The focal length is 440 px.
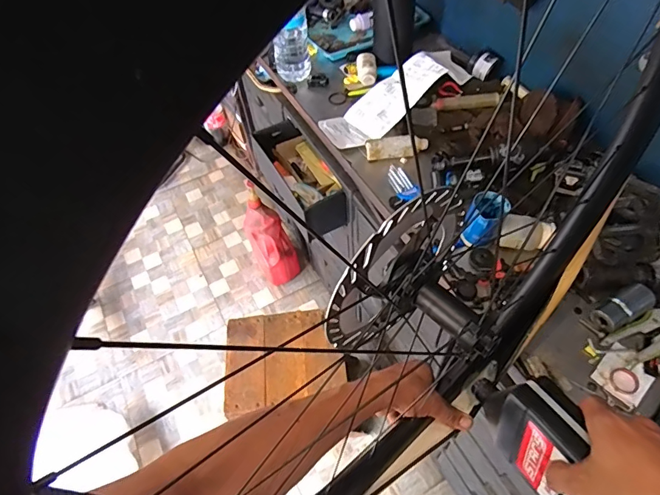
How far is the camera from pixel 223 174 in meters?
2.010

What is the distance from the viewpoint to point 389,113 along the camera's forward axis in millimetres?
901

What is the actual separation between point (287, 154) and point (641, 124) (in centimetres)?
88.3

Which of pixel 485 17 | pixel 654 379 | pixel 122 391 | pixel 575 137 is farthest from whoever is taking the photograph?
pixel 122 391

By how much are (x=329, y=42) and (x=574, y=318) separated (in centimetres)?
83.5

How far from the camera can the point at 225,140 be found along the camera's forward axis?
2.056 m

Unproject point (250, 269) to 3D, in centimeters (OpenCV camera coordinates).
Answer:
(-31.6, 8.5, 174.8)

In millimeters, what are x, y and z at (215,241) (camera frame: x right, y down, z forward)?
(-477, -24, 1838)

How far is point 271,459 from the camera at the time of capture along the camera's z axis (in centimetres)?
38.4

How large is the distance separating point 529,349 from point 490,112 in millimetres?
437

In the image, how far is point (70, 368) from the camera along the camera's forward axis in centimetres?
155.9

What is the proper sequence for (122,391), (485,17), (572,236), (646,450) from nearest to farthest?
(646,450) < (572,236) < (485,17) < (122,391)

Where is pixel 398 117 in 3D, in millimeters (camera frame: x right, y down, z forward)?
(140, -262, 893)

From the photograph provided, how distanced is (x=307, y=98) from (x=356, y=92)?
110 mm

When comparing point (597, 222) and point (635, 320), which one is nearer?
point (597, 222)

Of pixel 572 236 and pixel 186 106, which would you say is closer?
pixel 186 106

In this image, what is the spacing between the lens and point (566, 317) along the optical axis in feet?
2.088

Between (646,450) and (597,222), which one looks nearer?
(646,450)

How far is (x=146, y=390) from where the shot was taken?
1504mm

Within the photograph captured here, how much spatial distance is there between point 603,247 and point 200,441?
64.8cm

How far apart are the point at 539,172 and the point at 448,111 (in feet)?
0.708

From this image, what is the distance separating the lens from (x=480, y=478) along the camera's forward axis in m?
1.014

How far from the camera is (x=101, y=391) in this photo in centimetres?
150.2
